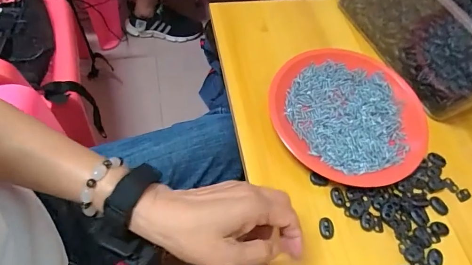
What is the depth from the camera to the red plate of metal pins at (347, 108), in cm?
45.0
